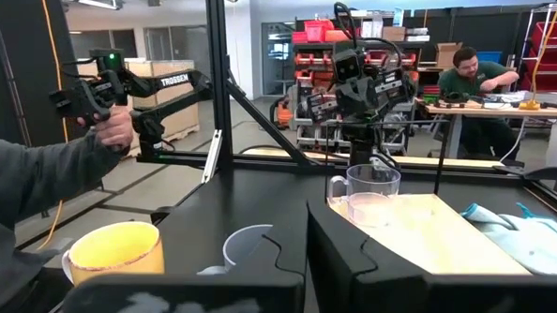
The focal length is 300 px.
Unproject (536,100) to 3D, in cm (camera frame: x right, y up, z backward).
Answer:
(186.8, 40.4, -221.8)

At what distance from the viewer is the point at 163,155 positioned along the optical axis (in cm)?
85.7

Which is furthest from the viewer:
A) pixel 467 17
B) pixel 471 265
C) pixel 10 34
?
pixel 467 17

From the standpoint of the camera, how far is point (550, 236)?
434 mm

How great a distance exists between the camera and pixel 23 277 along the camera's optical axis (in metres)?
0.639

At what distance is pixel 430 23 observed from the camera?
13.238ft

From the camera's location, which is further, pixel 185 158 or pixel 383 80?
pixel 185 158

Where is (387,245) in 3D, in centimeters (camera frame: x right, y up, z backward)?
(14.4, -11.7, -40.2)

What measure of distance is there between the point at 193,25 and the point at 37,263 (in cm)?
454.1

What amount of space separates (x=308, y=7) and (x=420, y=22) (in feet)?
5.267

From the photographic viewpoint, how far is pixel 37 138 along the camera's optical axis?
2162mm

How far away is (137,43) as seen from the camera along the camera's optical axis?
4.620 m

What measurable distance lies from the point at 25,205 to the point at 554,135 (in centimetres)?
381.5

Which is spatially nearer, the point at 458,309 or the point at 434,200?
the point at 458,309

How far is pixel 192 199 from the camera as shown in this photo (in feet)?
2.087

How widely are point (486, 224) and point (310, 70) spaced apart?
200.3cm

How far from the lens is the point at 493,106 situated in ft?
7.279

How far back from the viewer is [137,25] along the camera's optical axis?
458.3 centimetres

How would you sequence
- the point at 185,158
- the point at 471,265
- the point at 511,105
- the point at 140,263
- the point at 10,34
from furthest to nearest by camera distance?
the point at 511,105 > the point at 10,34 > the point at 185,158 > the point at 471,265 > the point at 140,263

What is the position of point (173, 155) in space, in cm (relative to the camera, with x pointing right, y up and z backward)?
(-30.0, 0.4, -86.0)

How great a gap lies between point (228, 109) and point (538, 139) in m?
4.551

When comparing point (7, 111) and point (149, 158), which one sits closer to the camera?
point (149, 158)

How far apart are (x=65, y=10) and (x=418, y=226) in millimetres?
2857
